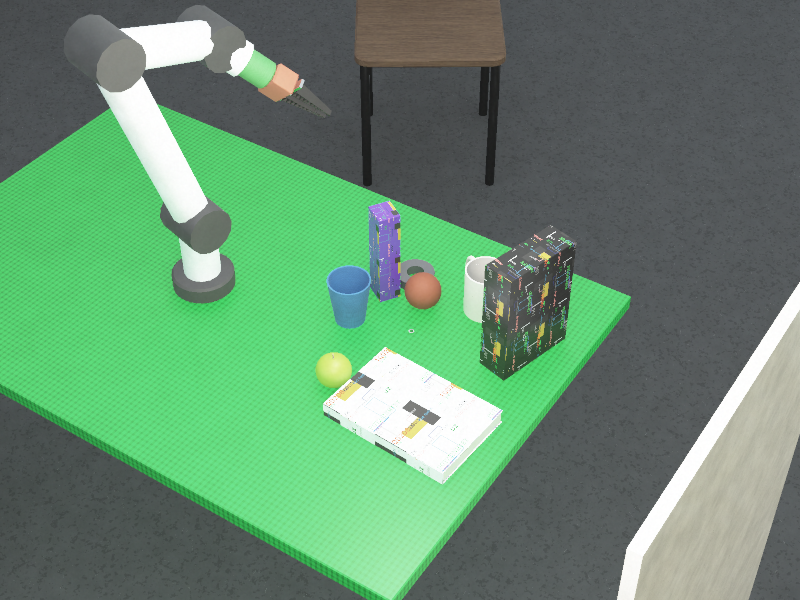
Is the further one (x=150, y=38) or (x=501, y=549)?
(x=501, y=549)

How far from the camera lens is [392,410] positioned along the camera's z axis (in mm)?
2119

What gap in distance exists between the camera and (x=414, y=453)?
2050 millimetres

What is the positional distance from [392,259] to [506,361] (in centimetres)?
28.6

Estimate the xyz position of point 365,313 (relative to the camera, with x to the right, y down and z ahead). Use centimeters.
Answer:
(-6.1, 2.4, 229.8)

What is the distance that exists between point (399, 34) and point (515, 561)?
163.8 centimetres

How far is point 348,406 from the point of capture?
2.12 metres

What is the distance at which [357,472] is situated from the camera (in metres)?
2.06

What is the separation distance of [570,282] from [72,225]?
0.99 meters

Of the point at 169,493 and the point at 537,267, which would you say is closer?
the point at 537,267

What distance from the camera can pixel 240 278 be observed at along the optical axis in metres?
2.40

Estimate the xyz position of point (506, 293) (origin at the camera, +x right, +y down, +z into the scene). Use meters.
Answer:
(0.171, -0.010, 2.077)

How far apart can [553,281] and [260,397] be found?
526 millimetres

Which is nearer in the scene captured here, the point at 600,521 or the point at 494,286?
the point at 494,286

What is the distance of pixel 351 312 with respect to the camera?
226.7 centimetres

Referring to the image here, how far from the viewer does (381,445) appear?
2.09m

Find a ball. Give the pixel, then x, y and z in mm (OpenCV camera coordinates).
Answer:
[423, 290], at (42, -17, 2292)

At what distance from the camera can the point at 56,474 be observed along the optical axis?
10.437 ft
